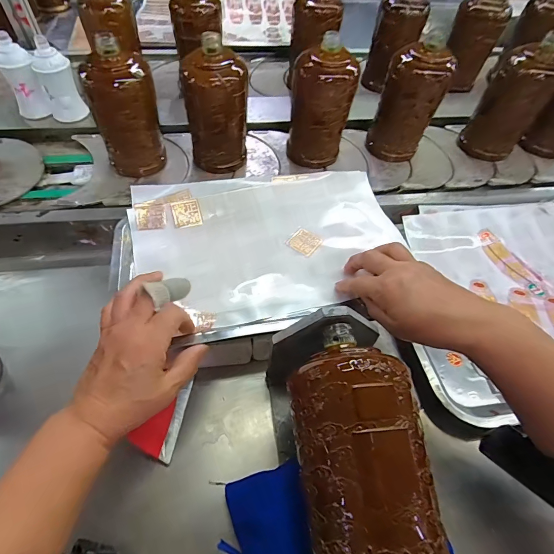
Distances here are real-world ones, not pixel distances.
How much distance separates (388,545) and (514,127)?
661 mm

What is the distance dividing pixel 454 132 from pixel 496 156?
0.089 meters

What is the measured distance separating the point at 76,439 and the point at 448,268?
1.596 ft

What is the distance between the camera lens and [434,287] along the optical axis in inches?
12.13

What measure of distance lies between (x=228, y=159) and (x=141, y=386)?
392 mm

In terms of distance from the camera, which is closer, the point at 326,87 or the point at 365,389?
the point at 365,389

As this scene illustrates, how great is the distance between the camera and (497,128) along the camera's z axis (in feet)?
1.982

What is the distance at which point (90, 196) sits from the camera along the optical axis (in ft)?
1.603

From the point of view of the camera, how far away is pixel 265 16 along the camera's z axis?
34.37 inches

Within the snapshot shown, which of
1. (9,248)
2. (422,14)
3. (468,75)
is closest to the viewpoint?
(9,248)

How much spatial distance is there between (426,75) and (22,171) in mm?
637

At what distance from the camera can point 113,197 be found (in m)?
0.493

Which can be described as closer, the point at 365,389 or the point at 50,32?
the point at 365,389

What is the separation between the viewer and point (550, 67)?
53.4cm

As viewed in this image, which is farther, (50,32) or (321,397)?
(50,32)

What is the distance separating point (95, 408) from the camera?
254mm

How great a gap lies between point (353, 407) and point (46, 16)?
1.283m

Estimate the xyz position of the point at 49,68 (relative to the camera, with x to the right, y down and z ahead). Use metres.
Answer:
(-0.360, -0.329, 0.516)

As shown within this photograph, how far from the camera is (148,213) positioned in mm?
430

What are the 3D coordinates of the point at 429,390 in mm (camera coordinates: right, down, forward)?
(161, 120, 369)

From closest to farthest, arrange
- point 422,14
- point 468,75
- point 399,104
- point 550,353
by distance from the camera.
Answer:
1. point 550,353
2. point 399,104
3. point 422,14
4. point 468,75

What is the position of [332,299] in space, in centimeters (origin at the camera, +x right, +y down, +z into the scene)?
(6.0, 2.5, 37.9)

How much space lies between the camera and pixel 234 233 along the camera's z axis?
432 mm
